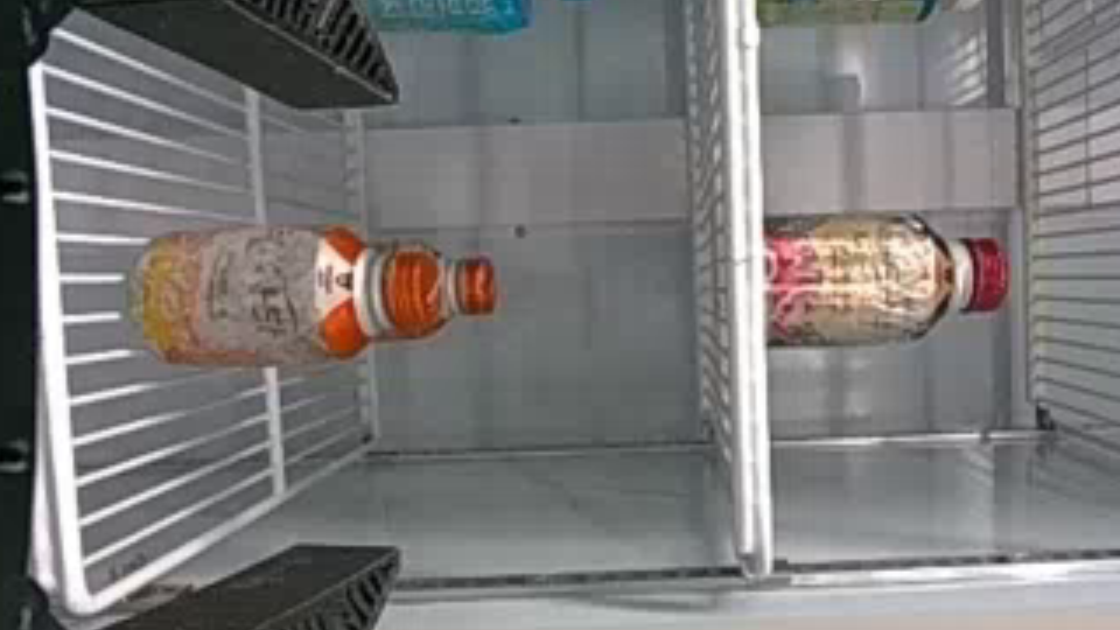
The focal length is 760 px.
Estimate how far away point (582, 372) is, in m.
0.655
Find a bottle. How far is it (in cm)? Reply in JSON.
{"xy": [250, 295], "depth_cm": 34.2}
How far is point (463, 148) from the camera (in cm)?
63.4
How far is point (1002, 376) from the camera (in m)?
0.667
